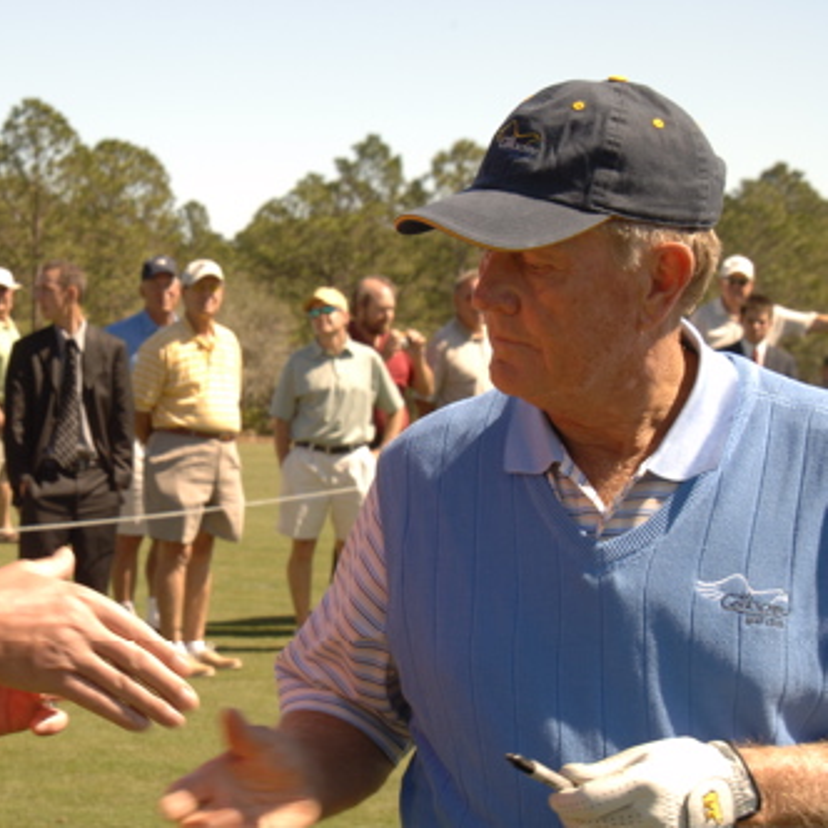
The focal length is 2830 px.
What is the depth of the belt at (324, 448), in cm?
1310.0
